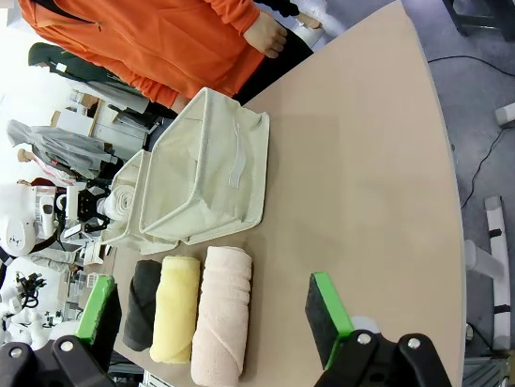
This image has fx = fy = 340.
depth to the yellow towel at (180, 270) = 64.0 centimetres
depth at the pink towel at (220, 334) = 46.3 centimetres
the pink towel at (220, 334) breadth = 7.5 centimetres
